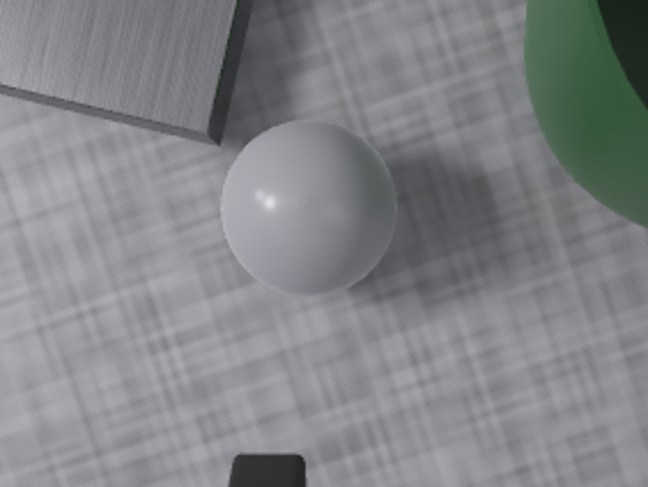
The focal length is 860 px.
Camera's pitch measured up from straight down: 4°
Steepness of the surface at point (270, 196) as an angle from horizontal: 21°
